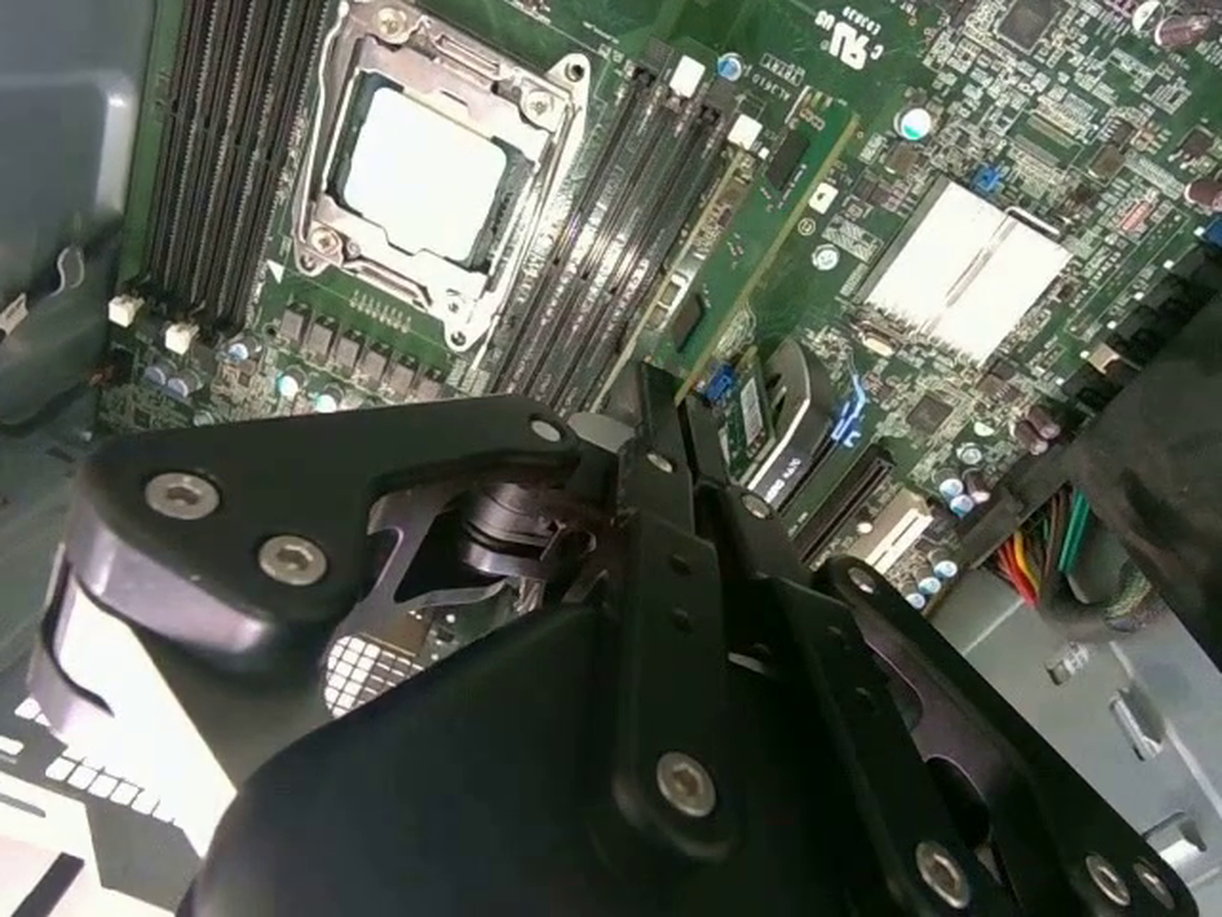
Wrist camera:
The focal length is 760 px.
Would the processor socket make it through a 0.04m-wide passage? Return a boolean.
False
